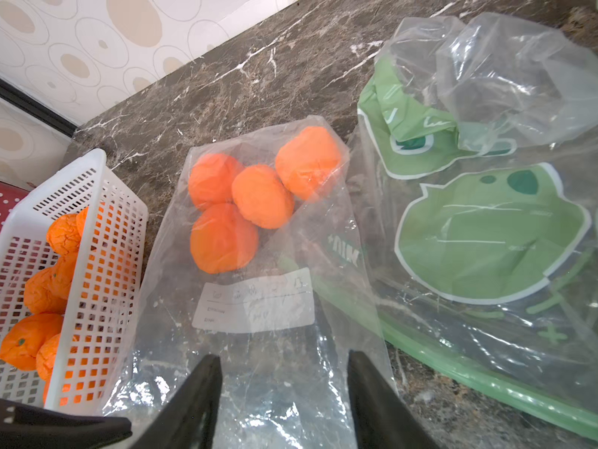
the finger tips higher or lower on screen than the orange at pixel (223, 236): lower
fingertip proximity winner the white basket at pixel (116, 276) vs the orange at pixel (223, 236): orange
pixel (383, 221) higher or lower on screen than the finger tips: higher
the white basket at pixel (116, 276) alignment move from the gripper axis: left: 8.8 inches, down: 4.7 inches
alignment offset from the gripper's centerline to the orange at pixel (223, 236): left: 2.6 inches, down: 1.7 inches
